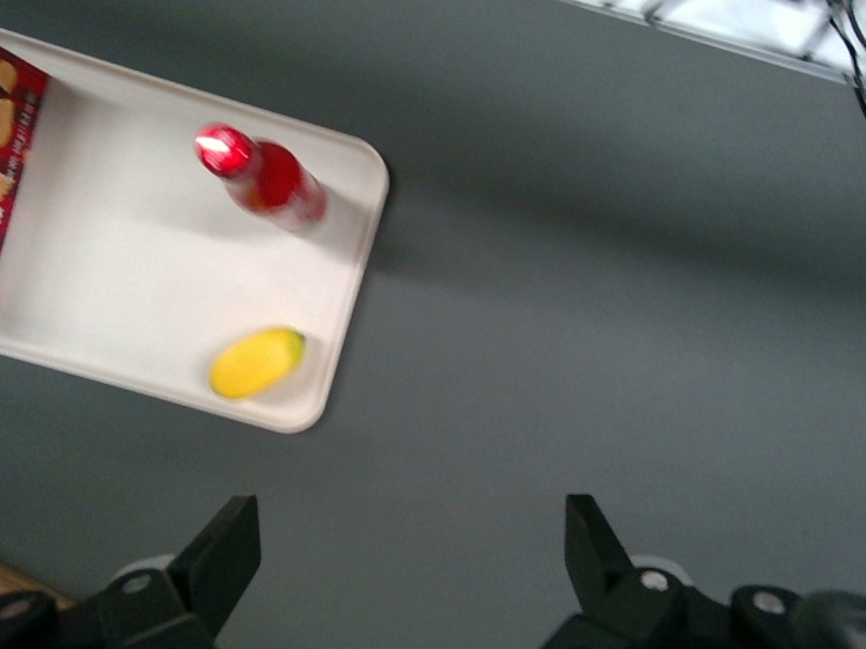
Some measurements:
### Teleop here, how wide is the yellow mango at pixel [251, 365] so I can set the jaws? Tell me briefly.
The yellow mango at pixel [251, 365] is roughly 1.8 inches across.

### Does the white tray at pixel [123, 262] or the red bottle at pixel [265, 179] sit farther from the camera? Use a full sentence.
Between the white tray at pixel [123, 262] and the red bottle at pixel [265, 179], the object deeper in the scene is the white tray.

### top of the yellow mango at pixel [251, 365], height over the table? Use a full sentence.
The top of the yellow mango at pixel [251, 365] is 1.8 inches above the table.

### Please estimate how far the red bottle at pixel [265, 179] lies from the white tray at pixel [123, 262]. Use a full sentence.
The estimated distance from the white tray at pixel [123, 262] to the red bottle at pixel [265, 179] is 8.6 inches.

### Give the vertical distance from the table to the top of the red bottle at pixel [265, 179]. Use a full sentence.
Measured up from the table, the highest point of the red bottle at pixel [265, 179] is at 6.7 inches.

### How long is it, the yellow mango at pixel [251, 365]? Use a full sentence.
In the real world, the longest dimension of the yellow mango at pixel [251, 365] is about 3.3 inches.

